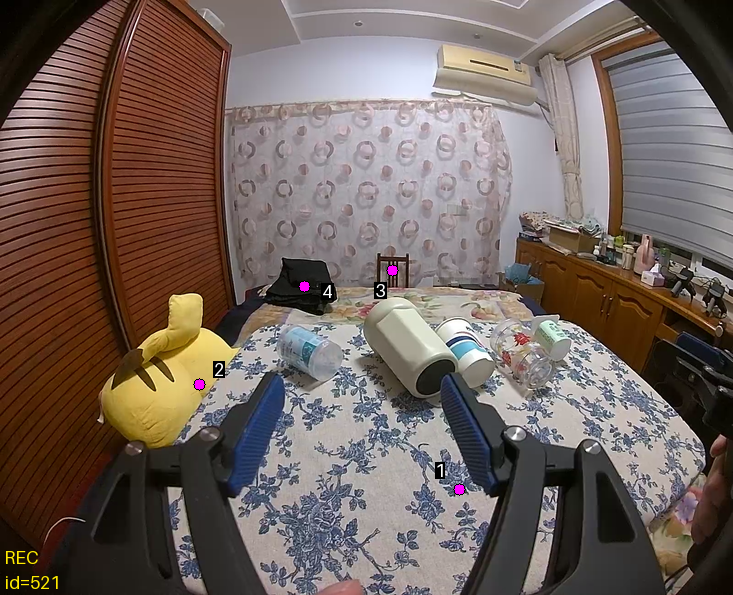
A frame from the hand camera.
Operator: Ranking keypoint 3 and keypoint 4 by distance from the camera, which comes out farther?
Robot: keypoint 3
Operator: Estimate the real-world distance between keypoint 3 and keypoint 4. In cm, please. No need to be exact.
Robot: 105
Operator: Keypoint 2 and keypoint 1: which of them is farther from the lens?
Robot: keypoint 2
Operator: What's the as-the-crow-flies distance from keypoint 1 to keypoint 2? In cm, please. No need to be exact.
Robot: 58
